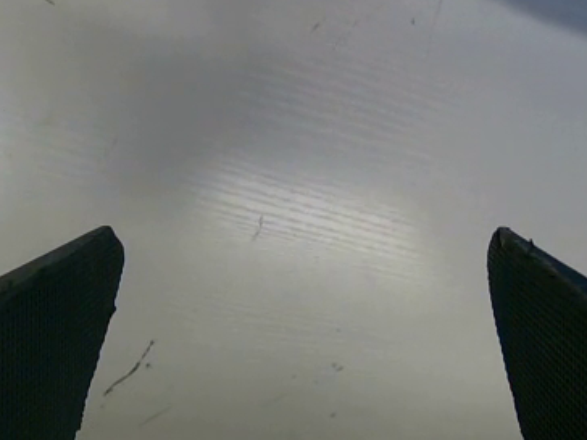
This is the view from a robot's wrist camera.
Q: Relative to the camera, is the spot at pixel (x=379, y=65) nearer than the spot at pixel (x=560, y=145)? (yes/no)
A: yes
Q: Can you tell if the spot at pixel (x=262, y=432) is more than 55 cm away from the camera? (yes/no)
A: no
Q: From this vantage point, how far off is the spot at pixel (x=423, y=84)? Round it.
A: 32 cm
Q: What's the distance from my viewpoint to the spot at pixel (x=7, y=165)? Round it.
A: 27 cm
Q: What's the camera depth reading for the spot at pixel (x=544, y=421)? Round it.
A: 11 cm
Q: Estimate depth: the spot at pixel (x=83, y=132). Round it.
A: 27 cm
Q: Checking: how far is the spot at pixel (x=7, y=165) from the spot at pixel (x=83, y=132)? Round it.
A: 3 cm
